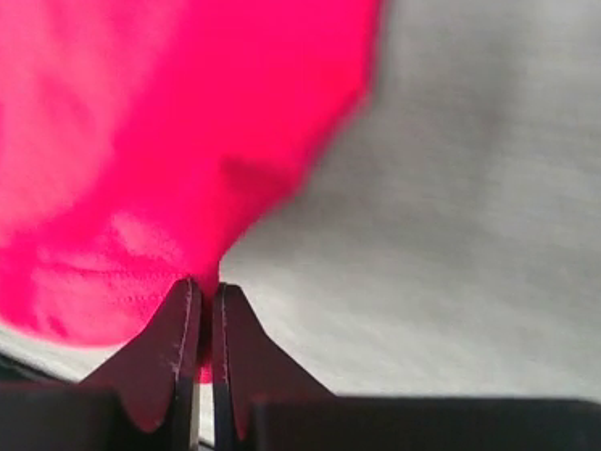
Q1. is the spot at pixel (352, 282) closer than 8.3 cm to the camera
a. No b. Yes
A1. a. No

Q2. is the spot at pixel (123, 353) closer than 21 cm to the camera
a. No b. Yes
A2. b. Yes

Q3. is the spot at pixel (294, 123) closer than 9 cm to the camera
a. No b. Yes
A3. a. No

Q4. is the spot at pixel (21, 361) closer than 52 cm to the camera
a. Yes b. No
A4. a. Yes

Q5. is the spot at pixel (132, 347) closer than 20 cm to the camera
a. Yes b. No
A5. a. Yes

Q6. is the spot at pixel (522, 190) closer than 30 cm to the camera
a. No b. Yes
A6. b. Yes

